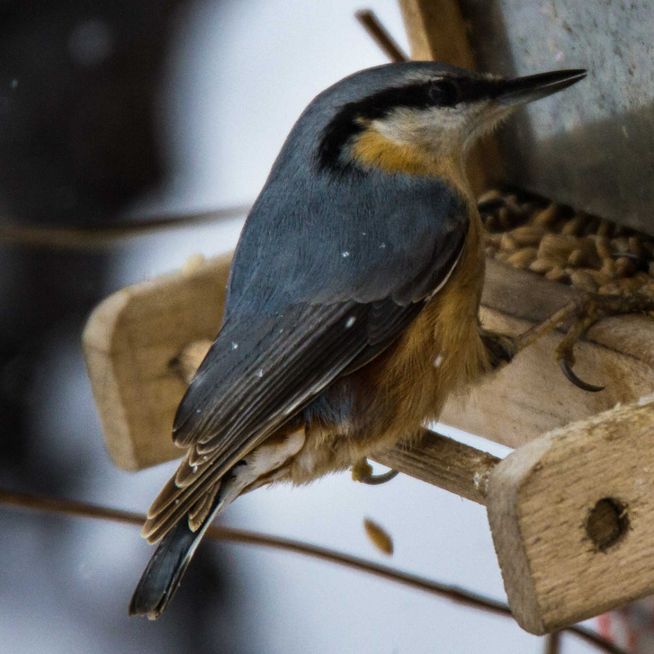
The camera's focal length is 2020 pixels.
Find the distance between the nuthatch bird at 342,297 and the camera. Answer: 41.3 centimeters
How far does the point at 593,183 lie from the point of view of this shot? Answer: 47.1 centimeters
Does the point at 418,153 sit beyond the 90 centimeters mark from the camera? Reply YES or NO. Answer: NO
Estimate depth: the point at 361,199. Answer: 43.5 centimeters
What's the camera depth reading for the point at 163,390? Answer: 49.2 centimeters
